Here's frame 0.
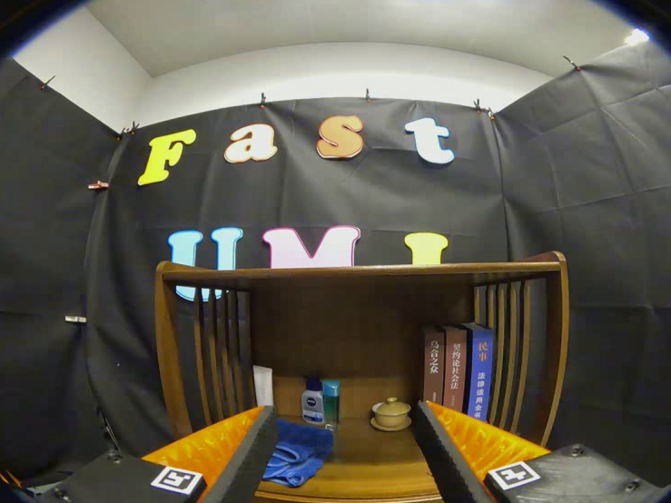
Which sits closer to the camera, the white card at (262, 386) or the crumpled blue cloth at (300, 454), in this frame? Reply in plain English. I'd say the crumpled blue cloth.
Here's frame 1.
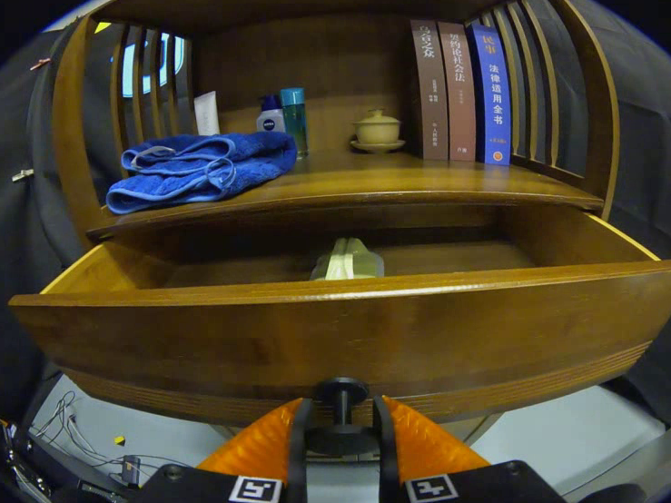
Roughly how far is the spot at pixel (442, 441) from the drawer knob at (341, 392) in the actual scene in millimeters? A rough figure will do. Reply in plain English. roughly 59 mm
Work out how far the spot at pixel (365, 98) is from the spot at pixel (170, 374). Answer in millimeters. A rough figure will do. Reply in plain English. 554 mm or so.
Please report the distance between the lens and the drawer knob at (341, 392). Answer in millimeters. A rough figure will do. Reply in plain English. It's about 128 mm away.
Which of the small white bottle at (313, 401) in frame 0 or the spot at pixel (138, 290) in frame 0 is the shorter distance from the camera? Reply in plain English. The small white bottle at (313, 401) in frame 0, by the look of it.
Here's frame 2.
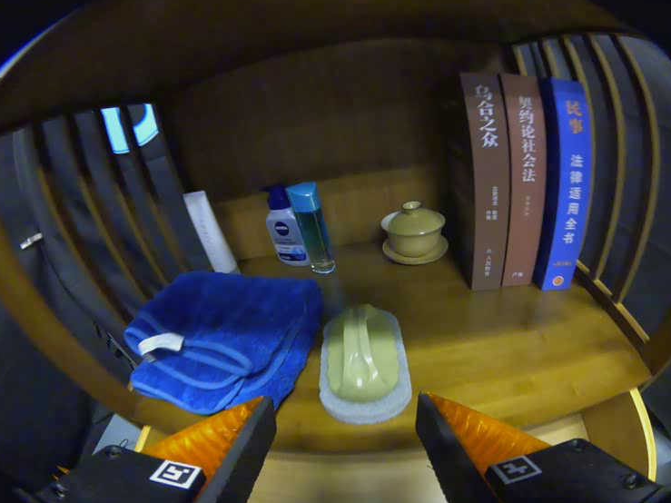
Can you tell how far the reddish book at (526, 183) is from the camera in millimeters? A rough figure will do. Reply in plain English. Close to 237 mm.
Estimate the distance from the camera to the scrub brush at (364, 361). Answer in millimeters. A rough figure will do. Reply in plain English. Maybe 202 mm.
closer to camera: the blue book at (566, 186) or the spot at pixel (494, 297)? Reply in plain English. The nearer one is the blue book at (566, 186).
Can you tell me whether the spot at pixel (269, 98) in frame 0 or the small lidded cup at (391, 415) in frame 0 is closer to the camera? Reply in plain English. Looks like the small lidded cup at (391, 415) in frame 0.
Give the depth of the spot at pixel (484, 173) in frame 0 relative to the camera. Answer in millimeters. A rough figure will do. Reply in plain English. Maybe 1163 mm.
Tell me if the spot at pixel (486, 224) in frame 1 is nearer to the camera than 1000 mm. Yes.
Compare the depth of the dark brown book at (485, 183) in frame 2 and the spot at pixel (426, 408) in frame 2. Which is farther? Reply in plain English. My answer is the dark brown book at (485, 183) in frame 2.
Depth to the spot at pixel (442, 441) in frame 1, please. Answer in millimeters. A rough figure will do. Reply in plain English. The depth is 81 mm.
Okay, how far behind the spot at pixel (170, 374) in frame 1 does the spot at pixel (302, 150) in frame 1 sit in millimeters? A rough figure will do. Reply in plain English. I'd say 334 mm.
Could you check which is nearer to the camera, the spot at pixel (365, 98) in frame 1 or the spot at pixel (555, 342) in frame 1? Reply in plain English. It looks like the spot at pixel (555, 342) in frame 1 is nearer.
